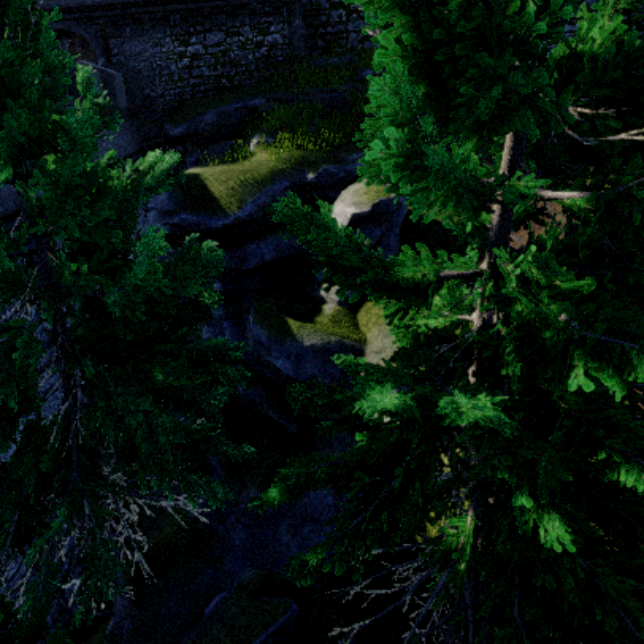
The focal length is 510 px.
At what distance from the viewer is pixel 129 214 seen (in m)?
7.55

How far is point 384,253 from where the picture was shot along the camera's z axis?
43.4ft

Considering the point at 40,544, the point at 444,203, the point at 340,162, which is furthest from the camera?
the point at 340,162

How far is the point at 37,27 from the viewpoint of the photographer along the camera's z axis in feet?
19.2

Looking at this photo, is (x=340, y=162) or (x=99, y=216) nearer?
(x=99, y=216)

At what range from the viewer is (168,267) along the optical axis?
7770 millimetres

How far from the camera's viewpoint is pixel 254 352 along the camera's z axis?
1502 centimetres

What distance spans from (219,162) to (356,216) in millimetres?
6355

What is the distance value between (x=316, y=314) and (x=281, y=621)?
7.04 metres

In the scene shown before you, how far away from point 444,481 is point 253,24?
21413 millimetres

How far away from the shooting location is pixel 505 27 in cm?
304

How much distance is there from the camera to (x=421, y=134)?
338cm

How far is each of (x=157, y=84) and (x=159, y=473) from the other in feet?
66.7

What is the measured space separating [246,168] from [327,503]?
1001 cm

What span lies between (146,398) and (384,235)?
8411 millimetres

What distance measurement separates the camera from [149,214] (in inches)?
618

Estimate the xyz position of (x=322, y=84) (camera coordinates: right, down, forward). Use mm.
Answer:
(-8, -9673, 20363)

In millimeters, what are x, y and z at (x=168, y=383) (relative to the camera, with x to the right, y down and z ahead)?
(-2128, 837, 6884)

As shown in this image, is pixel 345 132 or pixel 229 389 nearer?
pixel 229 389

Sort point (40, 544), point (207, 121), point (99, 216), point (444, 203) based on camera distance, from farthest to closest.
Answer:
point (207, 121) > point (40, 544) > point (99, 216) > point (444, 203)

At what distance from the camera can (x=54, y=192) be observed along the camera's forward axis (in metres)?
5.86

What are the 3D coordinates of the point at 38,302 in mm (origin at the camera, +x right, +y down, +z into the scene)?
(-7569, -534, 12884)
